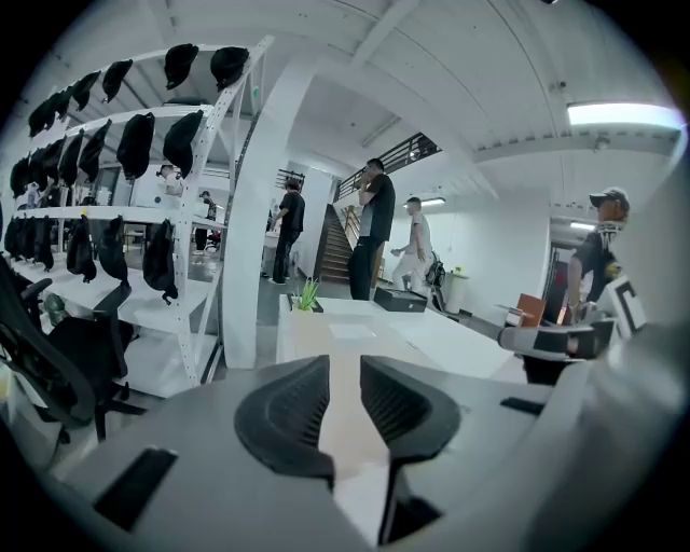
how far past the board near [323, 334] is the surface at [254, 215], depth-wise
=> 0.62 m
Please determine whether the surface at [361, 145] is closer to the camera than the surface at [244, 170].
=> no
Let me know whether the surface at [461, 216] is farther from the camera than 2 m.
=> yes
